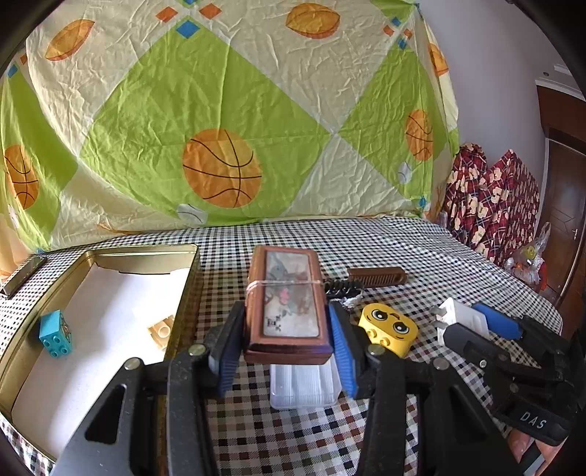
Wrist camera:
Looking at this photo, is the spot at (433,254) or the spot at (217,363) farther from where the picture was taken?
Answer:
The spot at (433,254).
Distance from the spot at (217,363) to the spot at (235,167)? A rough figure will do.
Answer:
39 cm.
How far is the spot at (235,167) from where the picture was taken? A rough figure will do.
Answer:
40 cm.
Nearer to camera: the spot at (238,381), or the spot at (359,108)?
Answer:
The spot at (238,381).
